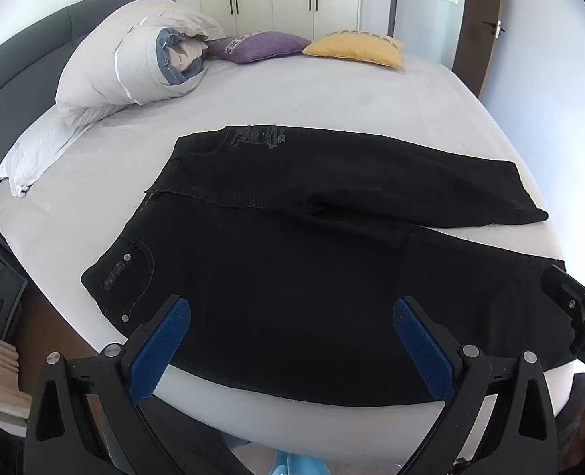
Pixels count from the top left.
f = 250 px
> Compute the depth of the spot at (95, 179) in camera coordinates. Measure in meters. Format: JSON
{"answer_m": 0.486}
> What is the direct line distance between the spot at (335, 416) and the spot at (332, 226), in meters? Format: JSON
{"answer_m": 0.247}
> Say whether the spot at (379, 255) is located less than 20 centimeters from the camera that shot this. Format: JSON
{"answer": false}
